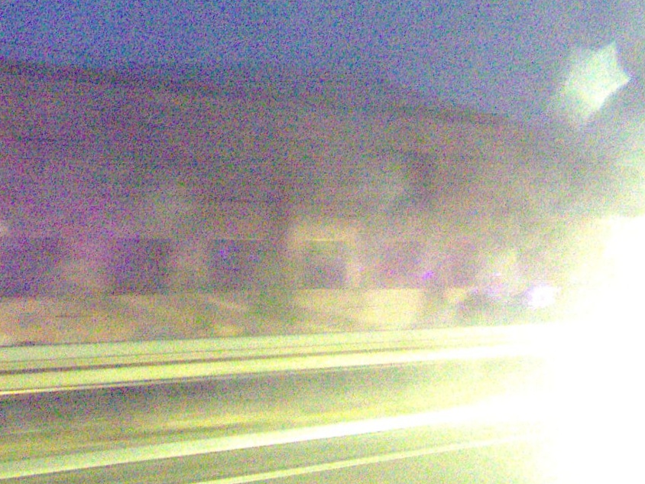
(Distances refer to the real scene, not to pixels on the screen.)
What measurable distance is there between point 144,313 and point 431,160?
1870 cm

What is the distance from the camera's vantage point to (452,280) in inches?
1771

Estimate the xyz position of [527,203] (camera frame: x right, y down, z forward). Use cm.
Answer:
(1293, -237, 4836)

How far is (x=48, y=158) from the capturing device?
33.1 metres

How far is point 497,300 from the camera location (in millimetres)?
43766

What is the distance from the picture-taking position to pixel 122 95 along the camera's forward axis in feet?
114

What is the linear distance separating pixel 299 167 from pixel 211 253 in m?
6.50

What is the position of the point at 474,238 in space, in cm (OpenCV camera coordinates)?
(914, -15, 4601)

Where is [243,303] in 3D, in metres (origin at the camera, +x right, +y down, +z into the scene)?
(-4.04, 3.03, 38.24)

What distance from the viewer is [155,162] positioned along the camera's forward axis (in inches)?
1406

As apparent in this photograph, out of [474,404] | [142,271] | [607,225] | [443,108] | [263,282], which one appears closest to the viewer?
[474,404]

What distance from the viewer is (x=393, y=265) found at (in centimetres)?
4315

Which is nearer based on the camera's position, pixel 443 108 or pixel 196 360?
pixel 196 360

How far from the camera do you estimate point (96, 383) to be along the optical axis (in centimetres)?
566

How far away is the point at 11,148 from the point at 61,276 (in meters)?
5.82

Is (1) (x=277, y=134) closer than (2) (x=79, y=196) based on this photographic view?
No

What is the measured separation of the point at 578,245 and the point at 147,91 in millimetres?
29459

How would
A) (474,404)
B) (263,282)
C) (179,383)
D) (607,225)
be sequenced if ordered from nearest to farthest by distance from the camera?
(179,383)
(474,404)
(263,282)
(607,225)

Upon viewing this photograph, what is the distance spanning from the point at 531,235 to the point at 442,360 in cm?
4234

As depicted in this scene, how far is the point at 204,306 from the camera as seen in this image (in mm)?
37092

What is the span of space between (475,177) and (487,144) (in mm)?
2163

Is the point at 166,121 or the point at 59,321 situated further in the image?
the point at 166,121

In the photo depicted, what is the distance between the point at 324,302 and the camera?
40623 mm
